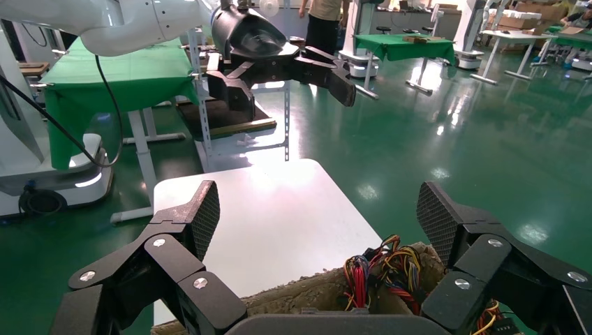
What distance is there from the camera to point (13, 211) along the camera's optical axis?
1.701 m

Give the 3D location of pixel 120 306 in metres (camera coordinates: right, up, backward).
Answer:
(-0.052, -0.040, -0.089)

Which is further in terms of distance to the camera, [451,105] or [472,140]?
[451,105]

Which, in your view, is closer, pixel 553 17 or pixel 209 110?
pixel 209 110

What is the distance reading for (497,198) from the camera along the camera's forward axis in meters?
1.996

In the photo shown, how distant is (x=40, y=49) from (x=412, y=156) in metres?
3.460

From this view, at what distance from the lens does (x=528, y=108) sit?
130.23 inches

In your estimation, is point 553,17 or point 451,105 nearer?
point 451,105

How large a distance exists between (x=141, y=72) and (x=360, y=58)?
3.358m

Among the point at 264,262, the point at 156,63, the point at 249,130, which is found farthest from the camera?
the point at 249,130

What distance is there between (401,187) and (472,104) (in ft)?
6.600

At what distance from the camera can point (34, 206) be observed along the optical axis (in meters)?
1.704

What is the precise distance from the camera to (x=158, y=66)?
144.8 cm

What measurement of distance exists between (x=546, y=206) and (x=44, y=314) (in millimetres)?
2772

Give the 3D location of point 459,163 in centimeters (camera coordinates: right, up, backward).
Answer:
(124.6, 5.6, -234.5)

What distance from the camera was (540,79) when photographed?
4228 mm

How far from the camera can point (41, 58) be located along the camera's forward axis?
9.261 feet

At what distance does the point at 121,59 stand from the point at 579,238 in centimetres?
266.4

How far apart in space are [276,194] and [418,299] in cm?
62.4

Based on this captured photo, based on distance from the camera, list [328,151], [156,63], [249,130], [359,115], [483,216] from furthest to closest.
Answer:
[359,115]
[328,151]
[249,130]
[156,63]
[483,216]

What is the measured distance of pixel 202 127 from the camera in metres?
1.621

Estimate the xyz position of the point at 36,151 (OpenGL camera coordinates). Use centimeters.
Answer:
(-143.7, 10.9, -165.7)

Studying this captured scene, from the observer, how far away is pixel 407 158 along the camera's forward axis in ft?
7.842
